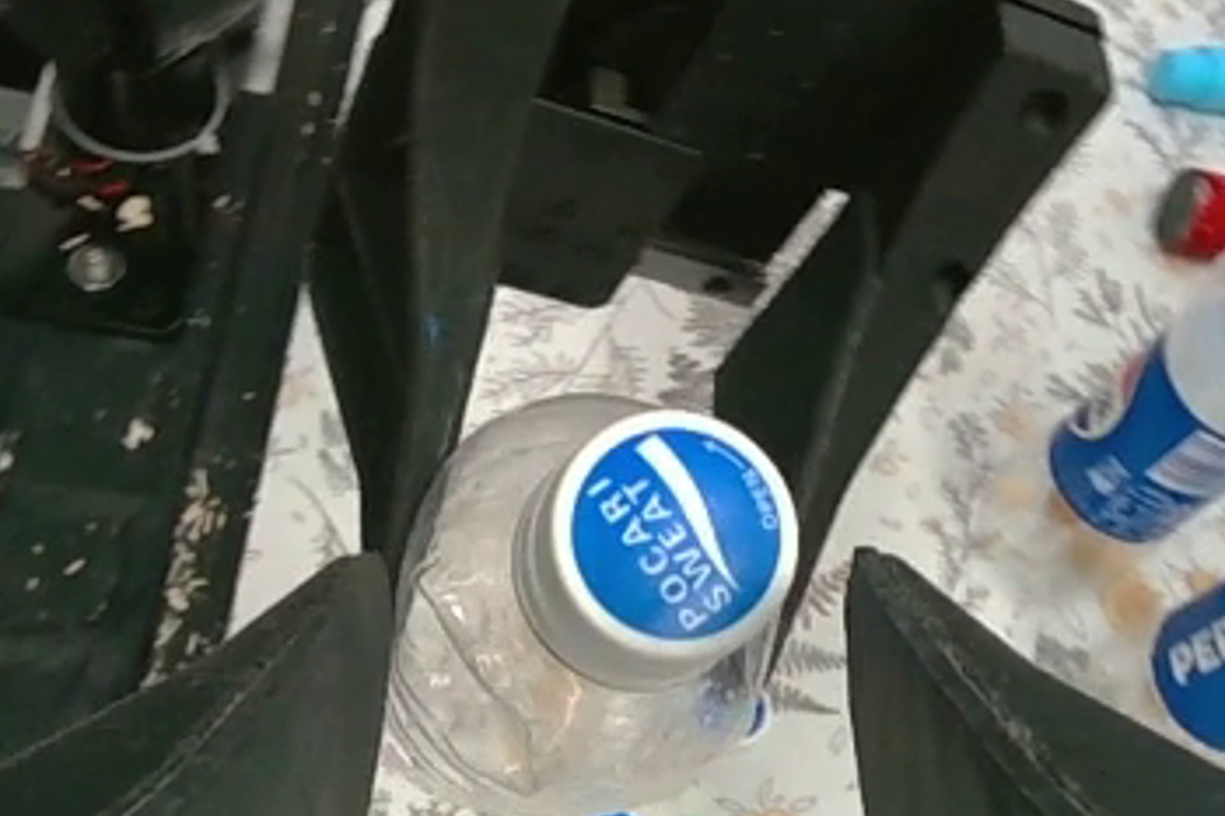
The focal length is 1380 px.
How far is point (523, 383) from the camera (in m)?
0.536
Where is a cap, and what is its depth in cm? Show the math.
Pixel: (656, 551)
Edges: (559, 653), (760, 452)
Size in the image = √((760 − 559)² + (653 − 452)²) = 284 px
Real size ≈ 3.3 cm
Depth = focal length × real size ÷ size in the image = 1380 × 3.3 ÷ 284 = 16.0 cm
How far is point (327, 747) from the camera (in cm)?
11.9
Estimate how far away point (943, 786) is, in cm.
10.5
